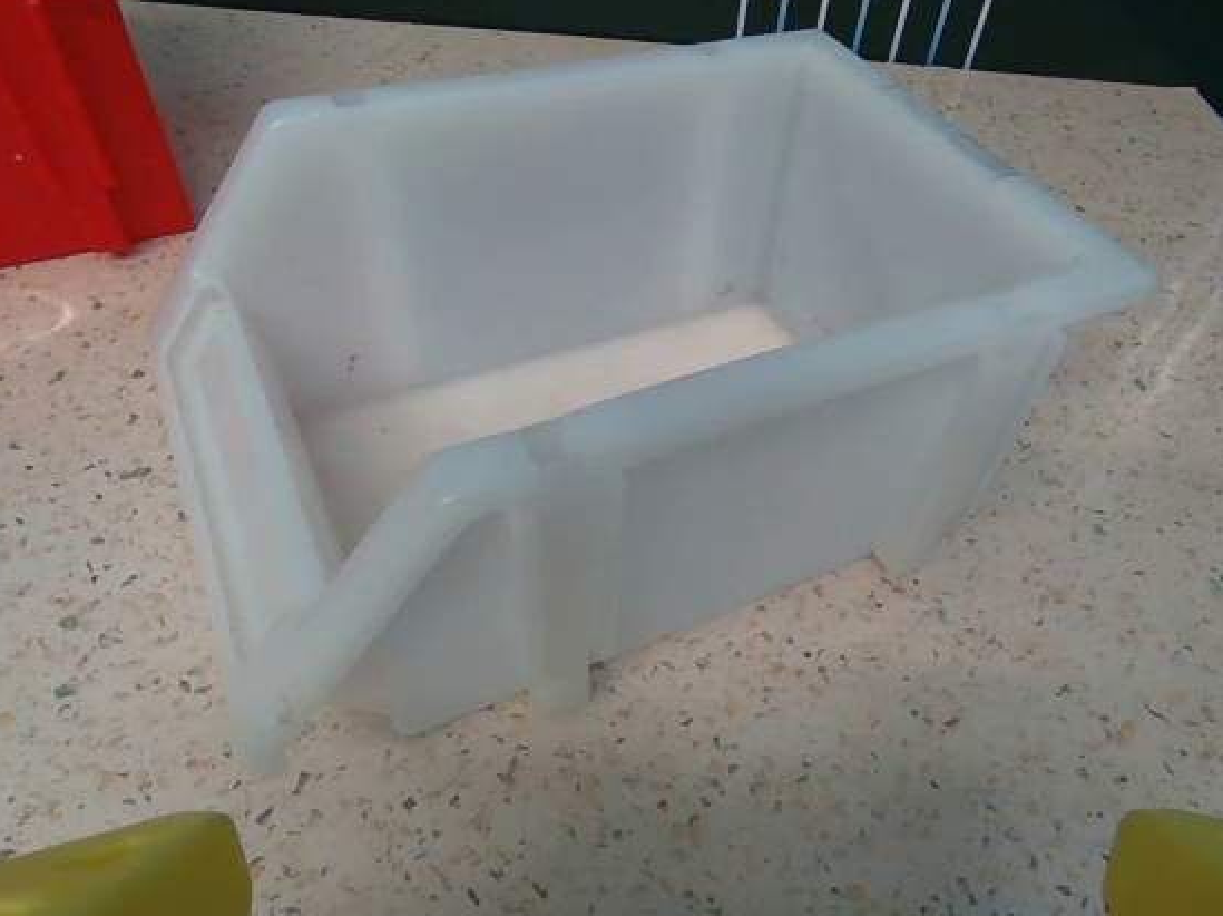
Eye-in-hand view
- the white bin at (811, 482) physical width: 13.1 cm.
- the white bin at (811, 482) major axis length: 19.9 cm.
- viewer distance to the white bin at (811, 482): 17.0 cm.
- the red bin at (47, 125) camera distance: 23.6 cm.
